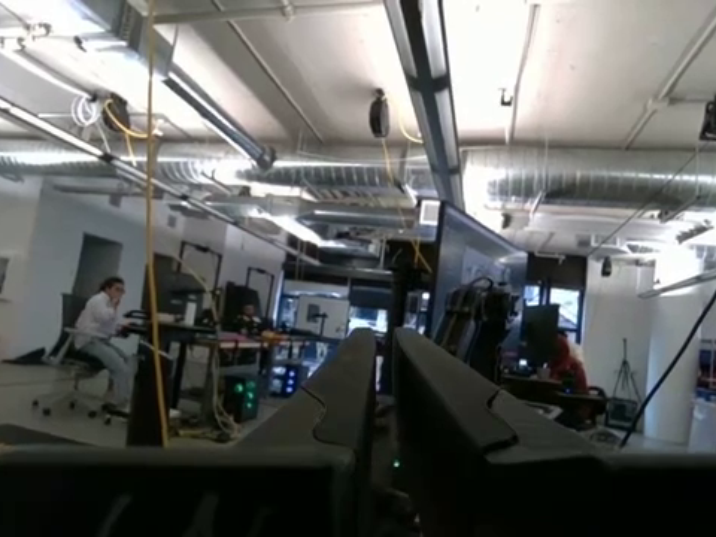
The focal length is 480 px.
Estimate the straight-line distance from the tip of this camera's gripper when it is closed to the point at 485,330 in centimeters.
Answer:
59.4

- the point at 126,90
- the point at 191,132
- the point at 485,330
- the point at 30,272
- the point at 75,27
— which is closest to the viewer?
the point at 485,330

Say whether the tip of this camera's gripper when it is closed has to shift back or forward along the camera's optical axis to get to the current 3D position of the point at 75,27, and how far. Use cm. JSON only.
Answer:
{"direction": "forward", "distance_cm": 271.7}

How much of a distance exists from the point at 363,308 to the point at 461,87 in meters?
2.81

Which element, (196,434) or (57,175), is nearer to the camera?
(196,434)

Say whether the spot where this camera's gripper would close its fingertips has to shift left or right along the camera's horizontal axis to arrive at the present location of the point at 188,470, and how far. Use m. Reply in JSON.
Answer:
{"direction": "left", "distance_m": 0.018}

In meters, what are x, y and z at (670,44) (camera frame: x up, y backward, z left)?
(1.335, -2.920, -1.855)

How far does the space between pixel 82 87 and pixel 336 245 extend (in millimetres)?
3000

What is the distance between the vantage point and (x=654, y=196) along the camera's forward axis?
4071mm

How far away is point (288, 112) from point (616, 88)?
100.89 inches

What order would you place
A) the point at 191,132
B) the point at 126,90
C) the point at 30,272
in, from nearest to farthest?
the point at 126,90 → the point at 191,132 → the point at 30,272

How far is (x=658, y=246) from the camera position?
540.9cm

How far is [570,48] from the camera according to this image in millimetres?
3053

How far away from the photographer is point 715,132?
333.8 centimetres

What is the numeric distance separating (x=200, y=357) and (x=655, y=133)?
4.77 m

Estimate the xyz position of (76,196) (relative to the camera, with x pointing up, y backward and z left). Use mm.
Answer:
(921, -5982, 3573)

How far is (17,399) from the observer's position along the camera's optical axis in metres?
4.60

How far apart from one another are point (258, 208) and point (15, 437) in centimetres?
326.7

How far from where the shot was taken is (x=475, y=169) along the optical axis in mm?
4226

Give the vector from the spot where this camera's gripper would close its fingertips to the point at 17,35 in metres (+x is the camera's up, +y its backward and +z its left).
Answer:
(1.519, -2.894, 2.193)

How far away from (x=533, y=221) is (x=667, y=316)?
1.85 meters

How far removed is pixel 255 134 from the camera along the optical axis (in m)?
4.72

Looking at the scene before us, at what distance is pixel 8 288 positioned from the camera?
18.937 ft

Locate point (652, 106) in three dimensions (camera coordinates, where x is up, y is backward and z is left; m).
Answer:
(1.147, -3.476, -2.084)

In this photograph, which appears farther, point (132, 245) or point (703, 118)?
point (132, 245)

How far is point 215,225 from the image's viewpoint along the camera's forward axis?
577.6 cm

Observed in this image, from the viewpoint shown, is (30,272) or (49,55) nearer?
(49,55)
